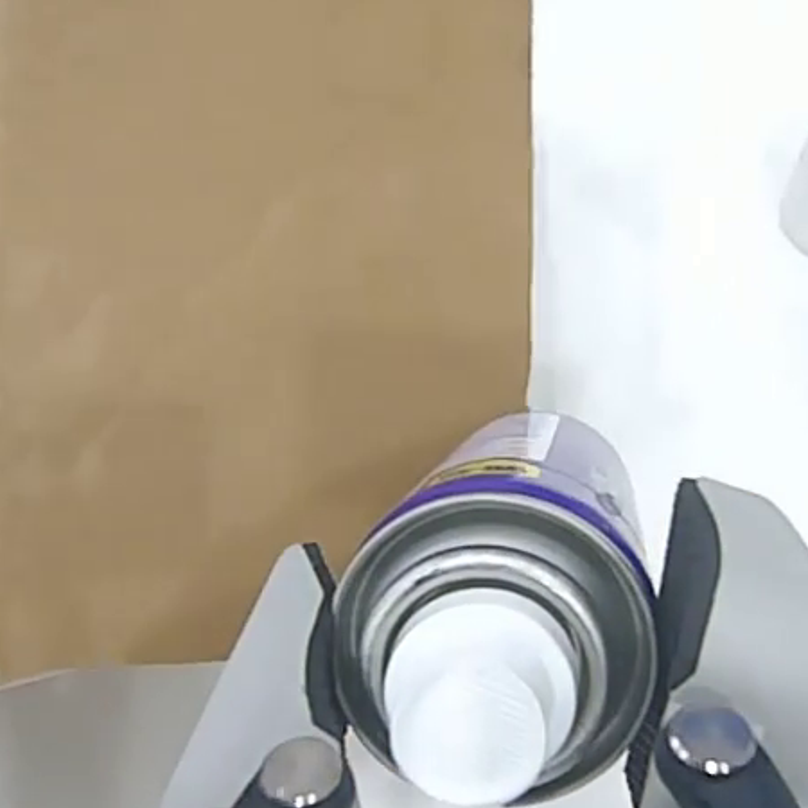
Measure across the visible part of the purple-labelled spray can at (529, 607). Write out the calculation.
Real size ~ 3.9 cm
Opposite edges: (332, 656), (651, 578)
Size in the image = sqrt((651 - 332)**2 + (656 - 578)**2) = 328 px
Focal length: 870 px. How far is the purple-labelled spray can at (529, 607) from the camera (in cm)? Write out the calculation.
Distance = focal length * real size / size in the image = 870 * 3.9 / 328 = 10.3 cm
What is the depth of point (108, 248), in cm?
18.0
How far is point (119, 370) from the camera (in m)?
0.18
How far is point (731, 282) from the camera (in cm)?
30.3
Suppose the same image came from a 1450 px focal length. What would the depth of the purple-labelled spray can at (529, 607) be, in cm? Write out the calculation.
Distance = focal length * real size / size in the image = 1450 * 3.9 / 328 = 17.2 cm
